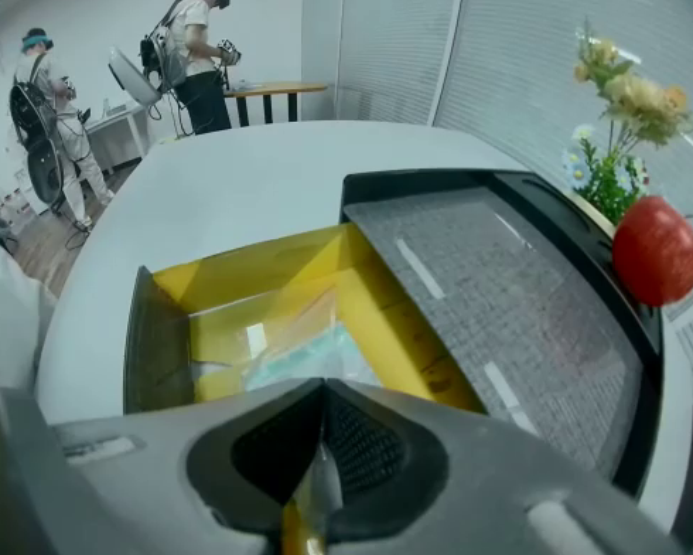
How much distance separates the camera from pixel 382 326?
138mm

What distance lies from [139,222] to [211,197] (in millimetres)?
94

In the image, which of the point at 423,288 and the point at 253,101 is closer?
the point at 423,288

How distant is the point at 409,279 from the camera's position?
0.305 feet

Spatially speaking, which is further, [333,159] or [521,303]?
[333,159]

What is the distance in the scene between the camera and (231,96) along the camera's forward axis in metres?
1.049

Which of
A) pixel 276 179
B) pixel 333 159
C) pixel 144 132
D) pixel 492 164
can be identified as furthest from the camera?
pixel 144 132

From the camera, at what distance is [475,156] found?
464mm

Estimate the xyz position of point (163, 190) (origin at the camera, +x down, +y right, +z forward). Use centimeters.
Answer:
(-12.3, -25.4, 22.4)

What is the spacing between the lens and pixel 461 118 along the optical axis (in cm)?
70.3

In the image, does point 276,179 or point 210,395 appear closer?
point 210,395

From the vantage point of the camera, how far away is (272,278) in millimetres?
135

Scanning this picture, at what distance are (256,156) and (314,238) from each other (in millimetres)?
275

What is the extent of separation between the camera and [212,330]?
0.121m

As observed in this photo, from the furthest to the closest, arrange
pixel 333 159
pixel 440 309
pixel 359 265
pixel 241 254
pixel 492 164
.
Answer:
pixel 492 164, pixel 333 159, pixel 359 265, pixel 241 254, pixel 440 309

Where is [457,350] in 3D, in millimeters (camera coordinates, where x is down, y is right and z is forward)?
(27, 41, 74)

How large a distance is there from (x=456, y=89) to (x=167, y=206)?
1.064 m

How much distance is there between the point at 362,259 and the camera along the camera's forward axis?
0.537 ft

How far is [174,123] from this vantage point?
1777mm

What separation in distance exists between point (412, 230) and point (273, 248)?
79 mm

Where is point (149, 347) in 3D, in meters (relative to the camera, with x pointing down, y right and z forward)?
(0.034, -0.091, 0.073)

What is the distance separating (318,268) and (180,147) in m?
0.464

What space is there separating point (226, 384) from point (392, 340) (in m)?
0.103
